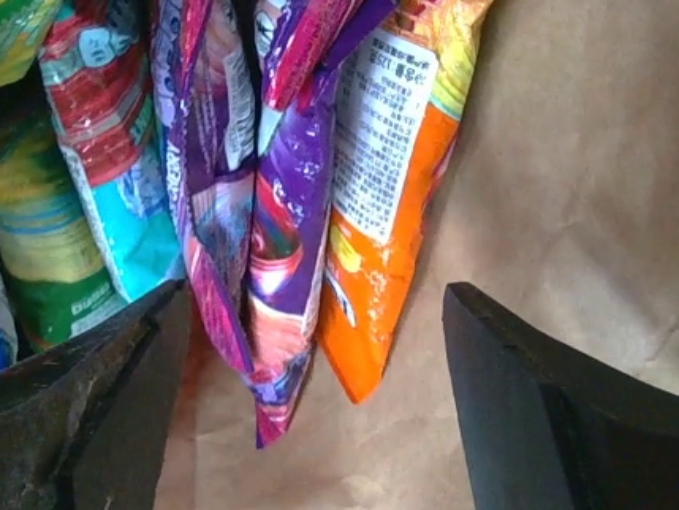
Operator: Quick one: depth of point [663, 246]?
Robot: 5.7 in
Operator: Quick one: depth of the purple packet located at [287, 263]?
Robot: 7.7 in
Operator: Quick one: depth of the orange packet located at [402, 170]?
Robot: 6.9 in
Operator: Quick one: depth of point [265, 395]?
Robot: 9.4 in
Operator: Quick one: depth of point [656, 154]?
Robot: 5.5 in
